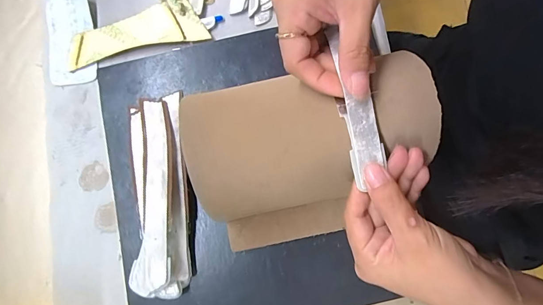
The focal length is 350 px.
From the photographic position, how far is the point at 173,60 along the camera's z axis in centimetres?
39.3

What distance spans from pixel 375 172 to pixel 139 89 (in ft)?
0.90

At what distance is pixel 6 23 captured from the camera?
17.32 inches

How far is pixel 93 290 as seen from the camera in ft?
1.25

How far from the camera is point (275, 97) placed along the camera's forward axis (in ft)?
0.84

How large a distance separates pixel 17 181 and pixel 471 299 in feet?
1.47

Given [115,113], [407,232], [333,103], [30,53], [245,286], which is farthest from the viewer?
[30,53]

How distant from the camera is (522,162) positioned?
0.649ft

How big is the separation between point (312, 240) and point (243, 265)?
7.3cm

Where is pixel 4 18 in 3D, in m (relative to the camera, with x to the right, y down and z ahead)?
(-0.309, -0.157, 0.441)

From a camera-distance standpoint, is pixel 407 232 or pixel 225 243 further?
pixel 225 243

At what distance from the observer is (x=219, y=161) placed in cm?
24.9

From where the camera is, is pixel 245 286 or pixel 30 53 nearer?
pixel 245 286

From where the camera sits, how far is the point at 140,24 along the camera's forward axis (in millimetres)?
413

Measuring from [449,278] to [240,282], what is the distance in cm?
20.3

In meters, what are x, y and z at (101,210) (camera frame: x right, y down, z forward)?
(-0.180, 0.062, 0.395)

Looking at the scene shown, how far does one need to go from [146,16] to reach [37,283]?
1.004 ft

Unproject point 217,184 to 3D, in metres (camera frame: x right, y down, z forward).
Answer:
(-0.036, 0.022, 0.248)

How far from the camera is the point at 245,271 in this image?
354 mm

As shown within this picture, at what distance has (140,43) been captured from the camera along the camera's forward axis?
1.352 feet

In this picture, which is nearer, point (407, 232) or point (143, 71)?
point (407, 232)

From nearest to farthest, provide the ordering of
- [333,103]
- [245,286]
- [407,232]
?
[407,232] < [333,103] < [245,286]

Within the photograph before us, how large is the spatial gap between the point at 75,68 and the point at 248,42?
0.20 metres
